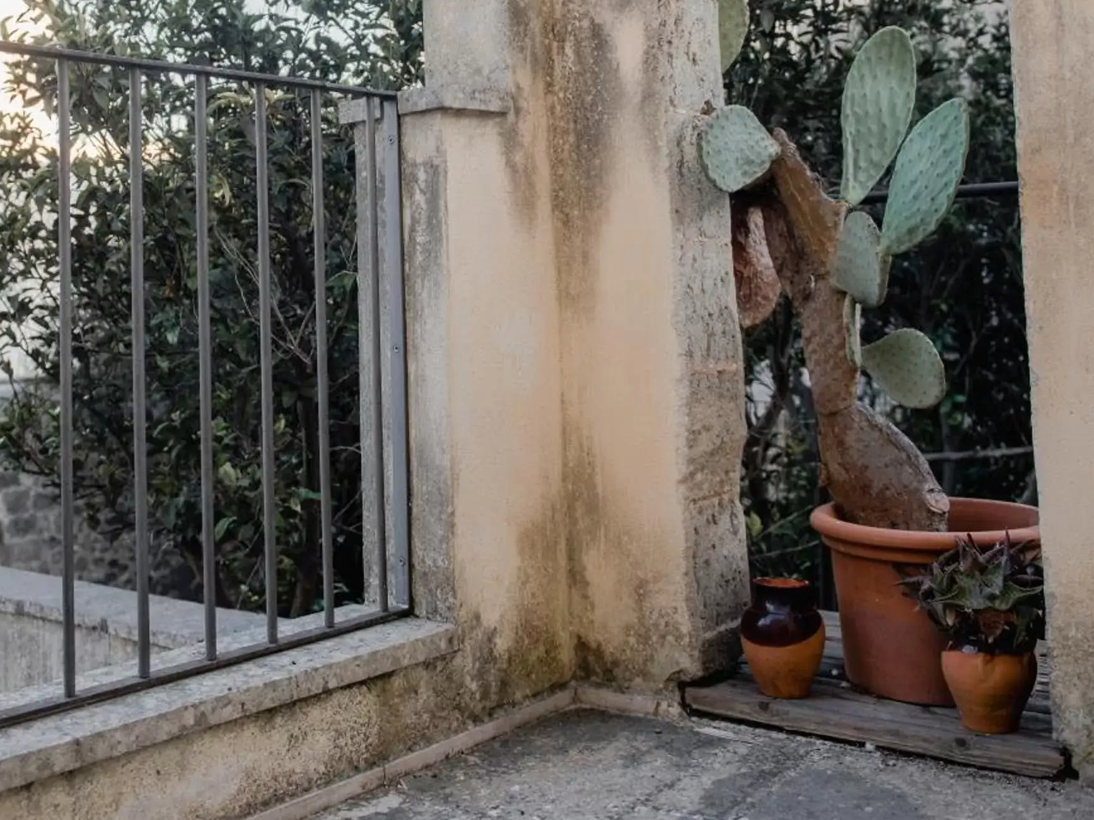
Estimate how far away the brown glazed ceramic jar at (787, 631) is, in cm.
302.7
